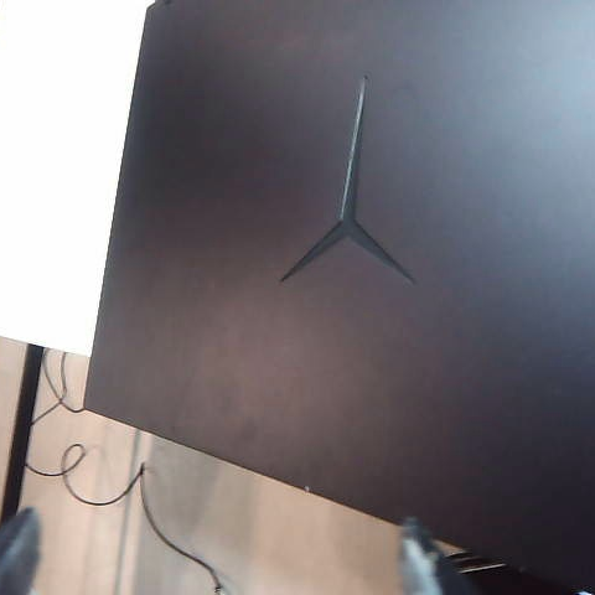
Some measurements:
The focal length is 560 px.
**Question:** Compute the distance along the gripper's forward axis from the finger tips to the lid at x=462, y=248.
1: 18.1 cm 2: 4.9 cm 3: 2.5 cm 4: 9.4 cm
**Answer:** 4

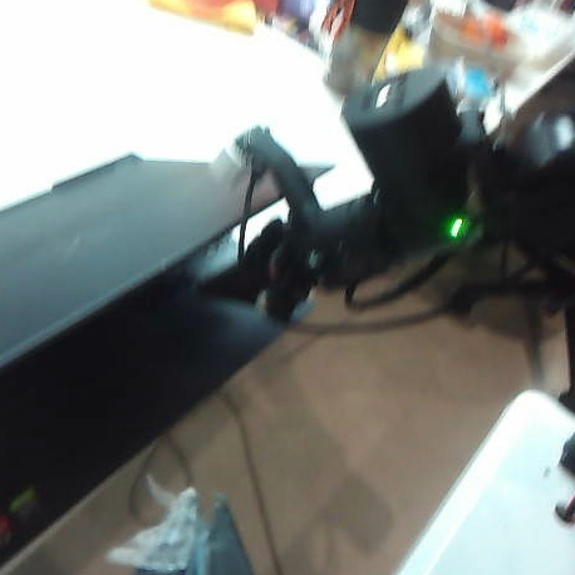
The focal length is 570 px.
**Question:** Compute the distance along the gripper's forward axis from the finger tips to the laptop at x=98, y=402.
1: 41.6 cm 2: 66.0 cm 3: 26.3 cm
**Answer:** 3

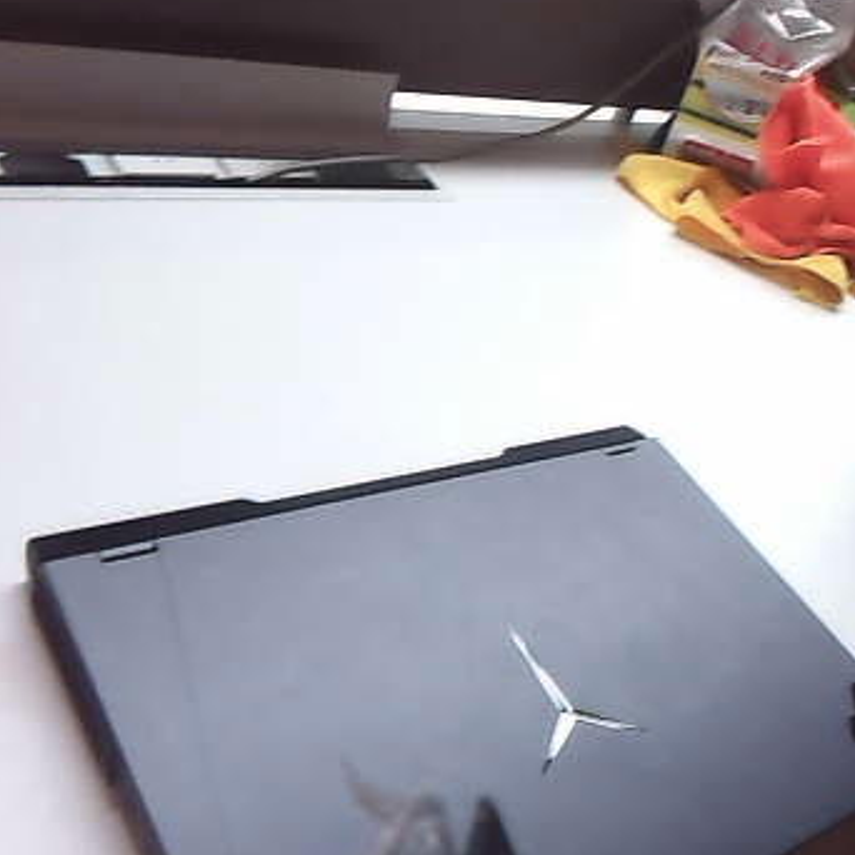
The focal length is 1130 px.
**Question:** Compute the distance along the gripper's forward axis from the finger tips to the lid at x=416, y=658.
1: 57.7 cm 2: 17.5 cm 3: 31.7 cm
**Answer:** 3

